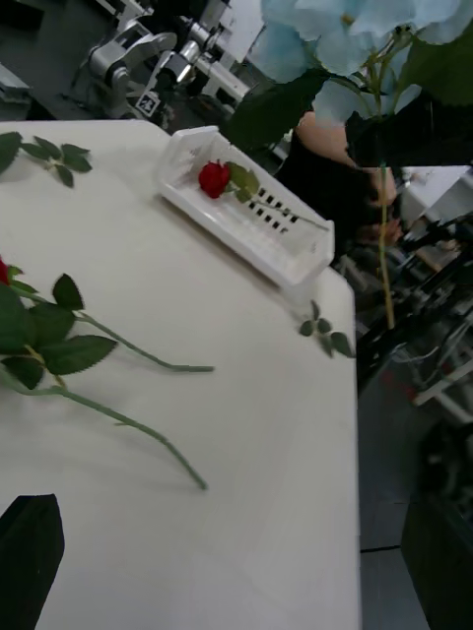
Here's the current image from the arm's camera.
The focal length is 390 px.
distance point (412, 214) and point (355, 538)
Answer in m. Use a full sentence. Measured in 3D, the distance from point (412, 214) to point (355, 538) is 3.00 metres.
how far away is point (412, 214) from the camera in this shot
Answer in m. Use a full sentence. From the viewpoint of this photo, point (412, 214) is 2.96 metres away.
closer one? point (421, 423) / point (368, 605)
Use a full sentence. Of point (421, 423) and point (368, 605), the lower depth value goes to point (368, 605).
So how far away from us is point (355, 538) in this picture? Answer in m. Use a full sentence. The estimated depth of point (355, 538) from the camera is 0.44 metres.
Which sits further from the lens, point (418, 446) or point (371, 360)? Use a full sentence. Comparing how far point (371, 360) and point (418, 446) are from the camera, the farther is point (418, 446).
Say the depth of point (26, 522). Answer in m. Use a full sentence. From the viewpoint of this photo, point (26, 522) is 0.09 metres away.
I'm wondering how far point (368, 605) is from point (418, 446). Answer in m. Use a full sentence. The real-world distance between point (418, 446) and point (368, 605) is approximately 1.19 metres.
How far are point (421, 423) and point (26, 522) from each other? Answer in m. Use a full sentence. The distance of point (421, 423) from point (26, 522) is about 2.84 metres.
